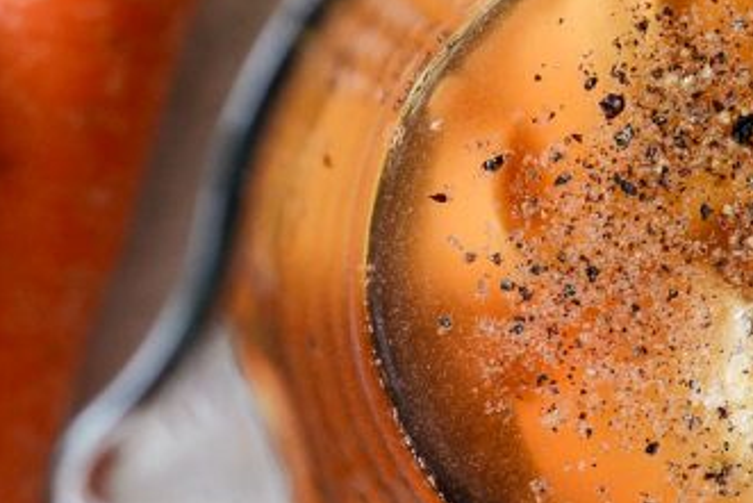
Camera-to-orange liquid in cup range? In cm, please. ~28.1 centimetres.
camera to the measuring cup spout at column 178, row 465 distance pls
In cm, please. ~29.0 centimetres.
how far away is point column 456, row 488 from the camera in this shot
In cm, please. ~28.6 centimetres.
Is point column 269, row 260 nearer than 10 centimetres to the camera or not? Nope.
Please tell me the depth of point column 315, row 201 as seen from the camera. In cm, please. ~29.1 centimetres.
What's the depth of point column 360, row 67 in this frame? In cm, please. ~29.3 centimetres.
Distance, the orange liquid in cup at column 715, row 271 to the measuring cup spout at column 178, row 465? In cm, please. ~4.8 centimetres.
